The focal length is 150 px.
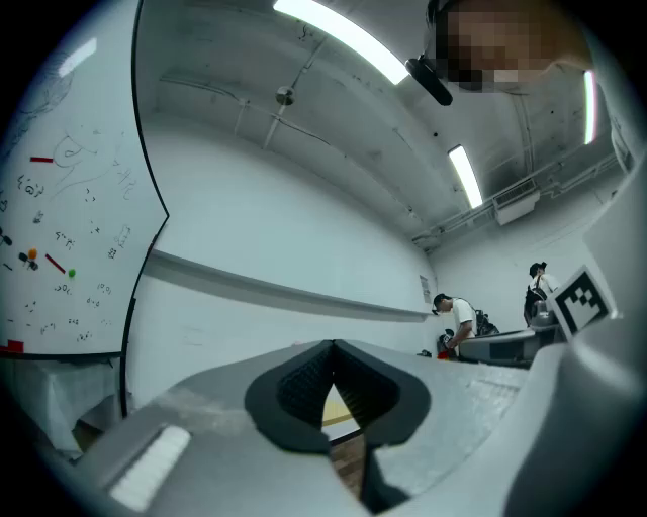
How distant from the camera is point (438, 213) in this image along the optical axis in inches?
100.62

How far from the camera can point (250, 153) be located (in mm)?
1394

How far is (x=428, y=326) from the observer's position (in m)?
2.495

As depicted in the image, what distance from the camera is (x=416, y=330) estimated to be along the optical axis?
220.9 cm

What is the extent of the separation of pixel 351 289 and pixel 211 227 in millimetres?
1317

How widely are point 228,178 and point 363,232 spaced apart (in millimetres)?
1671

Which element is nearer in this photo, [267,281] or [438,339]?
[267,281]

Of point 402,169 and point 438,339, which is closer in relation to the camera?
point 402,169

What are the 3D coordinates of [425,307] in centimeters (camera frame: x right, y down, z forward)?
(170.9, 83.2, 232.2)

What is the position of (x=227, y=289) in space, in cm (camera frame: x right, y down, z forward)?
(-72.9, 21.9, 100.1)

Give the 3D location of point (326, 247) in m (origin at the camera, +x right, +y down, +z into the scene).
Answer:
(-0.007, -0.118, 1.501)

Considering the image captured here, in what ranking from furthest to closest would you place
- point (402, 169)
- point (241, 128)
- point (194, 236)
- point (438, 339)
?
1. point (438, 339)
2. point (402, 169)
3. point (241, 128)
4. point (194, 236)

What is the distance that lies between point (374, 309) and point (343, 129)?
2.288 metres

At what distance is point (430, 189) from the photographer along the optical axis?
2138 millimetres

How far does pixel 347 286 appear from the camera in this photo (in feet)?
4.834

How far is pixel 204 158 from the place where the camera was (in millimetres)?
1057

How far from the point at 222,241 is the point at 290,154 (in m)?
1.440

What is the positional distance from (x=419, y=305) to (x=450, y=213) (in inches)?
77.33

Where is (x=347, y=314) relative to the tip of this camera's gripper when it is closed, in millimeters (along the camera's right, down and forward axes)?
(208, 525, 1434)

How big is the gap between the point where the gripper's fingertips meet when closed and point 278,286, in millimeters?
1097

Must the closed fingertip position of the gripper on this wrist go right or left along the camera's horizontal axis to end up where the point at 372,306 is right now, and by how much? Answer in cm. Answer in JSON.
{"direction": "right", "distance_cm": 52.0}

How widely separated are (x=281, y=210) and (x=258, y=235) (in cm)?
37.2

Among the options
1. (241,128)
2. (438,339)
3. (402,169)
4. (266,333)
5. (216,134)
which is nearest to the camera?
(266,333)

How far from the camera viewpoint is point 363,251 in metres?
1.838

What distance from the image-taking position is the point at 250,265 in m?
1.019

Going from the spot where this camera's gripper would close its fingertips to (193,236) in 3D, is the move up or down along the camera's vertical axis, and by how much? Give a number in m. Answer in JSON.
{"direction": "up", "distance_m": 0.211}
